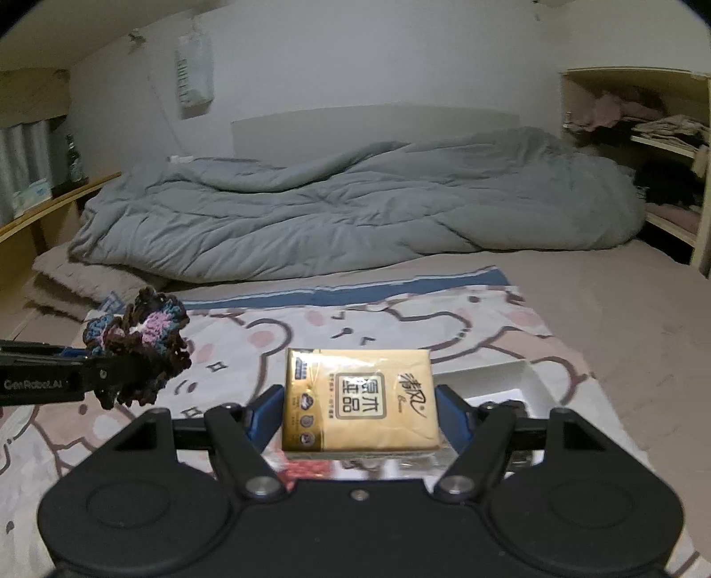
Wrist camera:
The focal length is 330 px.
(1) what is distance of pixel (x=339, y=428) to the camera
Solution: 125 mm
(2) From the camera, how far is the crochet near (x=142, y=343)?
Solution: 168 mm
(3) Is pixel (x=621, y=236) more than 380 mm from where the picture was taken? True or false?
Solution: true
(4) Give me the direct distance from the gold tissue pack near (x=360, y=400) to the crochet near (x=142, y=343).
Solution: 139 mm
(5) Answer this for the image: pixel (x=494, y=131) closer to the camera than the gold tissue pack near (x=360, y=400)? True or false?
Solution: false
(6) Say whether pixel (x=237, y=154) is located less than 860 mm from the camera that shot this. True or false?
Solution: false
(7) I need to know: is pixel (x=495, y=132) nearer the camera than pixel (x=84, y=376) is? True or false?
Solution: false
